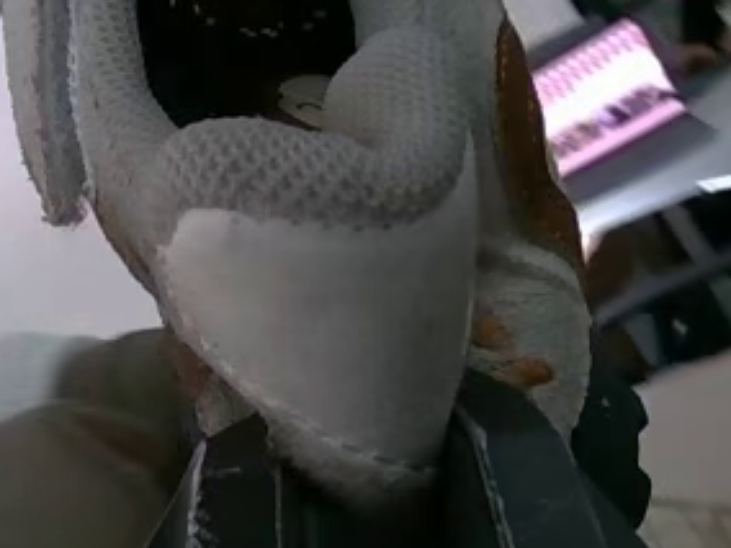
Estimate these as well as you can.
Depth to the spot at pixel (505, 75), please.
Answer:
4.2 in
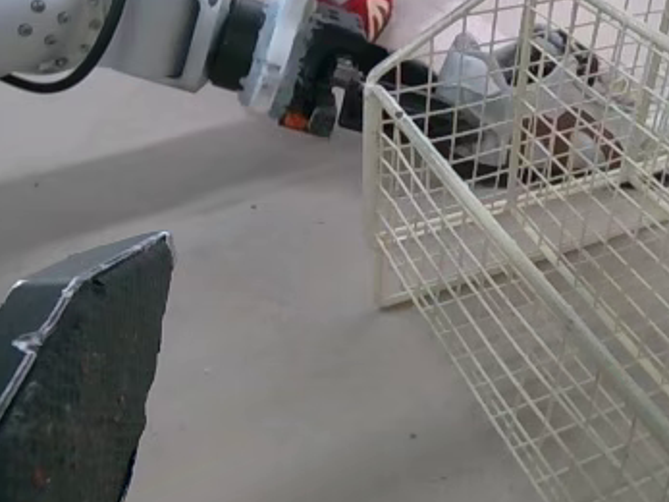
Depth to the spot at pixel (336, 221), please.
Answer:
14.7 in
